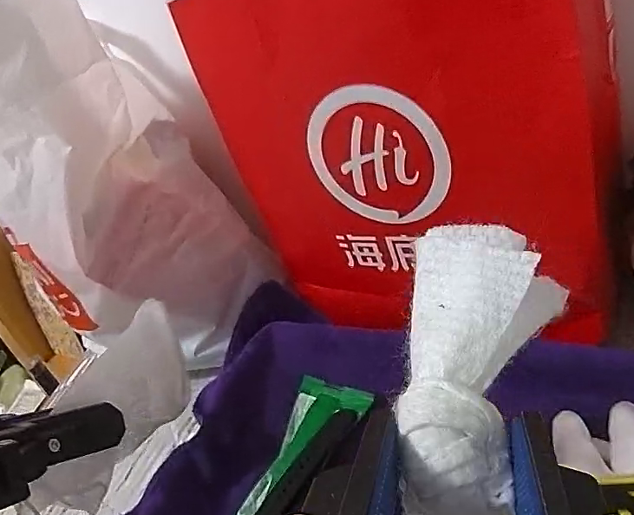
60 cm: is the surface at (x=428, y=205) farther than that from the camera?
no
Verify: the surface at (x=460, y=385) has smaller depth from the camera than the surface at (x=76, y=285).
yes
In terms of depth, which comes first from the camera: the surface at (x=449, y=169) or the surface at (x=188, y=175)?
surface at (x=449, y=169)
